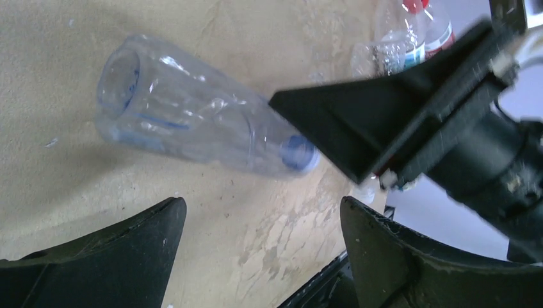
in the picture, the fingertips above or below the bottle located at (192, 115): below
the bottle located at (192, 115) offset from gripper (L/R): left: 5.2 cm
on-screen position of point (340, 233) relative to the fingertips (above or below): below
